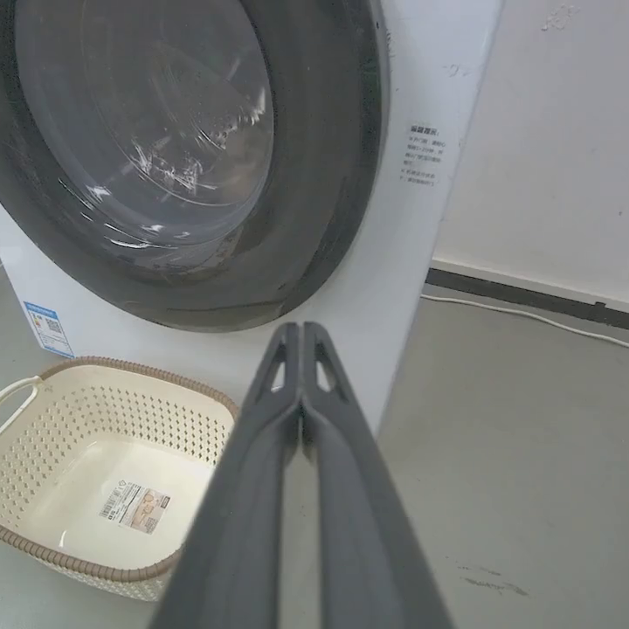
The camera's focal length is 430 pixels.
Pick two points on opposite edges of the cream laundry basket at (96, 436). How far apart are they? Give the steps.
Actual span: about 25.5 cm
Edge pixels: (44, 563), (127, 363)
Span in pixels = sqrt((127 - 44)^2 + (563 - 363)^2) = 217 px
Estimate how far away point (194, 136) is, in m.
0.452
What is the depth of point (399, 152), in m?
0.352
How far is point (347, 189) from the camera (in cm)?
32.7
